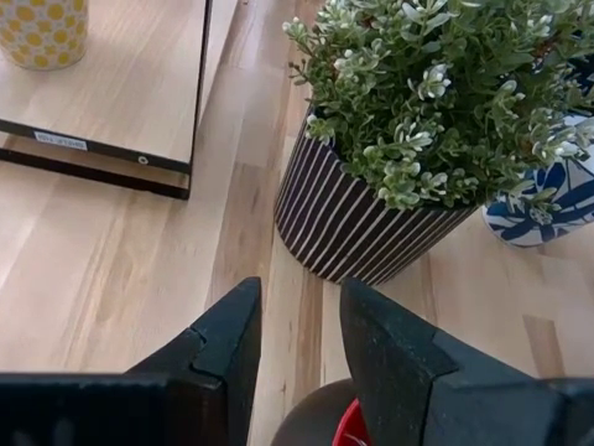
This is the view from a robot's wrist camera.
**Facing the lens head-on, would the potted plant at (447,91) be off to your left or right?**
left

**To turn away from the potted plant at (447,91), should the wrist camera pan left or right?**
left

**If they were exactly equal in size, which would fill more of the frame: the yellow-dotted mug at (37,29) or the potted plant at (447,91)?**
the potted plant

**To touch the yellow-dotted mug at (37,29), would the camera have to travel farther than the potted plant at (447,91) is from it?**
yes

